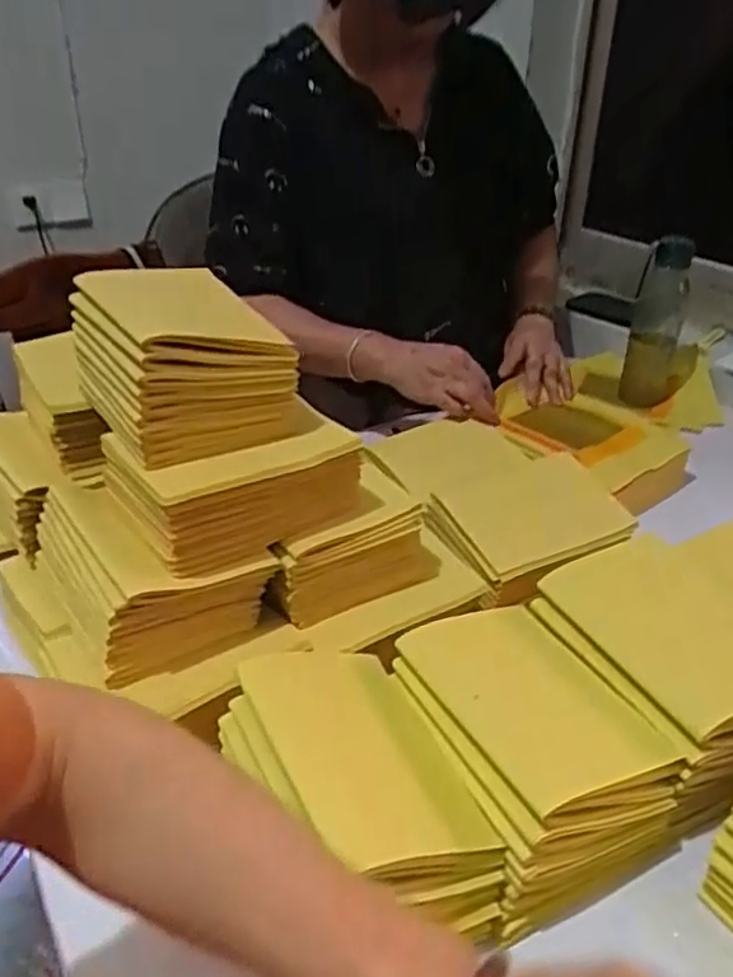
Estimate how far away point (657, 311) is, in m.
1.032
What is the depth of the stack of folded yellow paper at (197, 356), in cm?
56.7
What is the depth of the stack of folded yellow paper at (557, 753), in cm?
50.3
